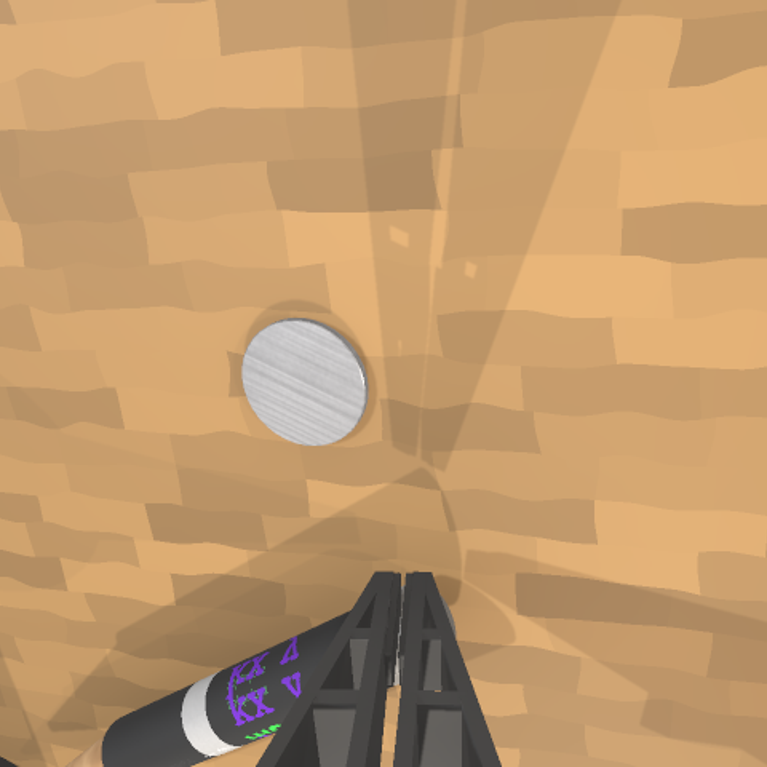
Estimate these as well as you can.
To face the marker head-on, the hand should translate 3.9 cm to the left and 3.7 cm down.
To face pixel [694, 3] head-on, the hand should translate 4.0 cm to the right and 9.1 cm up.
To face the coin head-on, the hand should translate 1.9 cm to the left and 3.0 cm up.
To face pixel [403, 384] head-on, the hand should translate 0.1 cm to the left and 3.1 cm up.
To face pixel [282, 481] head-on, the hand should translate 2.5 cm to the left and 0.7 cm up.
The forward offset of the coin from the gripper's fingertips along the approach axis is 2.0 cm.
